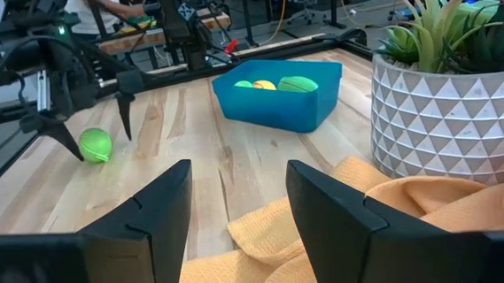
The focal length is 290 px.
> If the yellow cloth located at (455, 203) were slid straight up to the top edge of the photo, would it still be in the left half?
no
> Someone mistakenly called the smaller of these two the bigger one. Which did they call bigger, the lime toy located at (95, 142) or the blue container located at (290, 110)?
the lime toy
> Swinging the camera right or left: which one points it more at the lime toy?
left
